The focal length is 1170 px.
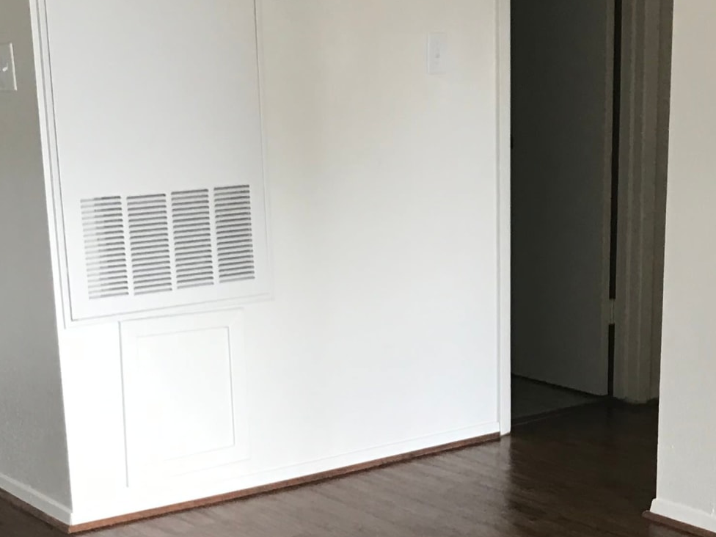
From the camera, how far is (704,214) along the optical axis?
9.05 feet

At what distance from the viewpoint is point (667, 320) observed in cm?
288

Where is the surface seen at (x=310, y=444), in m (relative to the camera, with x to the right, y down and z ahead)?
(-0.13, 0.50, 3.36)

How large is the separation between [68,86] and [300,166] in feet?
2.18

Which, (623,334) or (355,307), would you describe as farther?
(623,334)

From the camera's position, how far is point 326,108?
3.20m

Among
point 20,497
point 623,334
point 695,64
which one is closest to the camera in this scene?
point 695,64

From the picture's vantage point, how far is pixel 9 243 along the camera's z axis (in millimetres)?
3079

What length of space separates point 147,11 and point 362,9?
63 cm

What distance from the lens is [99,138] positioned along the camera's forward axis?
9.47ft

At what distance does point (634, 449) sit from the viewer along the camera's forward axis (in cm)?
353

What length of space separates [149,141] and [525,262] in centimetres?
189

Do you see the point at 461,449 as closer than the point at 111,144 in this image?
No

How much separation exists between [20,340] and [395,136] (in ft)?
3.80

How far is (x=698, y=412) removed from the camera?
2.85m

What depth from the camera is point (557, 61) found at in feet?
13.5

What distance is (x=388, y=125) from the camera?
3.32 m

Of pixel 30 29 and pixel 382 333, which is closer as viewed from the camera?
pixel 30 29

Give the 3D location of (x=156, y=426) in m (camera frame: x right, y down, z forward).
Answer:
(-0.53, 0.41, 3.10)

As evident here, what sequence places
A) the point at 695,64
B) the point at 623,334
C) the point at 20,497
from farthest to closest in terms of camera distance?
the point at 623,334 > the point at 20,497 > the point at 695,64

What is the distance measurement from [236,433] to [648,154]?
1.68 meters

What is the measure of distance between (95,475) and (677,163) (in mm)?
1664

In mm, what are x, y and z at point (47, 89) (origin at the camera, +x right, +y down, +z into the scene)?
(-730, -423, 2806)
